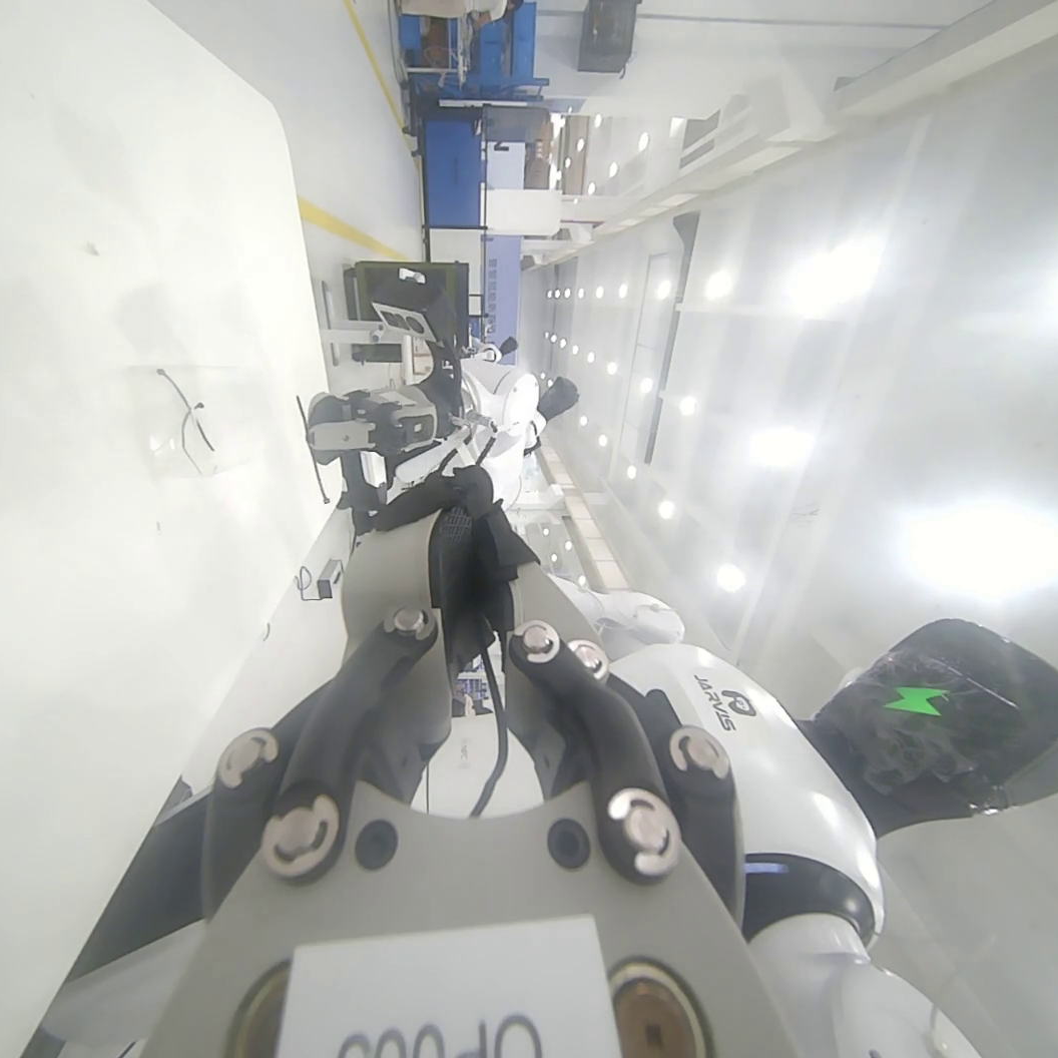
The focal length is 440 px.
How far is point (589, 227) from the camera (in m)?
6.586
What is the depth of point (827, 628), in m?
4.481
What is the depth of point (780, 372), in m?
4.866
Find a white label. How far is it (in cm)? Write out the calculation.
Position in the image: (524, 990)
Edge pixels: (289, 987), (607, 987)
Apparent span = 607 - 289 = 318 px
Real span ≈ 3.5 cm
Distance = focal length × real span / apparent span = 440 × 3.5 / 318 = 4.8 cm
